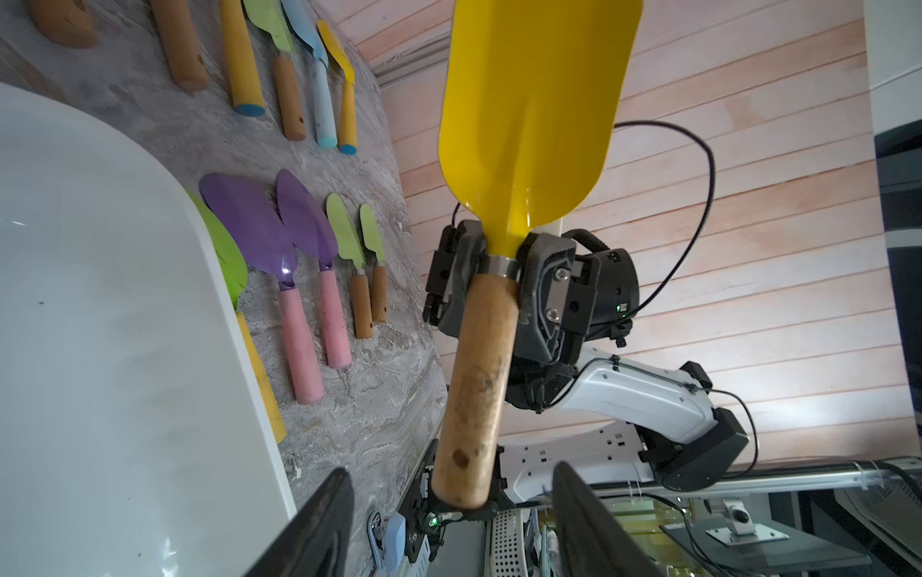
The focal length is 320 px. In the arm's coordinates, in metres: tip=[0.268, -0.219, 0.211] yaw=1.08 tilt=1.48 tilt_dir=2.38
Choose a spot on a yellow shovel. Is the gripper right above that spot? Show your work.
Yellow shovel: pixel (539, 55)
Where the gripper would land: (37, 538)
Gap right in the image ~ -0.066 m, ignoring height (the point only appears right of the landing spot because of the viewpoint)
Gap up in the image ~ 0.102 m
Image right, in the arm's axes = (cos(yaw), sin(yaw)) = (cos(1.08), sin(1.08)) = (0.471, 0.882)
Image up, in the arm's axes = (-sin(yaw), cos(yaw)) = (-0.882, 0.471)
Move = gap right * image right + gap up * image up = -0.066 * (0.471, 0.882) + 0.102 * (-0.882, 0.471) = (-0.121, -0.010) m
New position = tip + move = (0.268, -0.219) + (-0.121, -0.010) = (0.147, -0.229) m
Distance to move = sqrt((-0.121)**2 + (-0.010)**2) = 0.121 m
Lined up (within 0.02 m)? 0.121 >= 0.02, so no
